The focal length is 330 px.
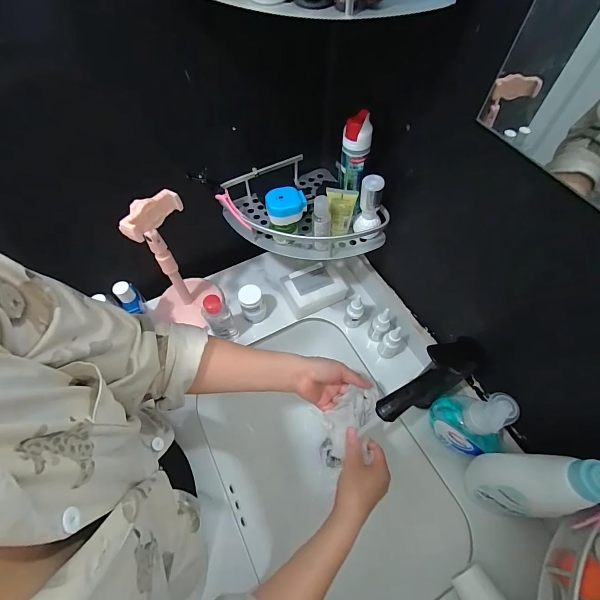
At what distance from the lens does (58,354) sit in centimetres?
25.5

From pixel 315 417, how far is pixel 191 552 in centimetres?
32.7

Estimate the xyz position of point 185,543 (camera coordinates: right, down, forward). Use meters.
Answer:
(-0.132, 0.281, 0.380)

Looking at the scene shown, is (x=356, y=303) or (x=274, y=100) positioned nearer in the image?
(x=274, y=100)

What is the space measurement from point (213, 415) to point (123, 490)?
0.322 m

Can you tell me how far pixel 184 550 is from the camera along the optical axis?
0.375 m

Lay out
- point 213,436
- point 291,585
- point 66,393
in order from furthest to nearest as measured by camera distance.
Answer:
point 213,436
point 291,585
point 66,393

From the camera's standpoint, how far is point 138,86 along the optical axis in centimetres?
42.7

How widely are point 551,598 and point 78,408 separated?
0.488 metres

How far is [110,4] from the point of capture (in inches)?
15.07

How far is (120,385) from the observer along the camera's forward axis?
0.318 metres

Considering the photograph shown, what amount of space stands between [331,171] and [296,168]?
0.069m

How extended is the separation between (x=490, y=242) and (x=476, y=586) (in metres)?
0.420

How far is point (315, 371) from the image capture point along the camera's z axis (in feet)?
1.519

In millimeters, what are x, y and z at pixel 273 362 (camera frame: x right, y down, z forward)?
(-36, 85, 447)

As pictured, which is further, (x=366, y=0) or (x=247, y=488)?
(x=247, y=488)

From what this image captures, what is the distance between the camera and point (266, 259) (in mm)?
703

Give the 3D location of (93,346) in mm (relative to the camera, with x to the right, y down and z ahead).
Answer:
(-176, 40, 280)

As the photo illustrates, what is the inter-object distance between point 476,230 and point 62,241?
2.190 feet

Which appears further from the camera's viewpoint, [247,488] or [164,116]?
[247,488]

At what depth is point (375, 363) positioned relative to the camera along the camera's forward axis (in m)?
0.615

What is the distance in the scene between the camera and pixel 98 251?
0.625 metres

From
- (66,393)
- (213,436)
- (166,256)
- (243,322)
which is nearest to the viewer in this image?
(66,393)
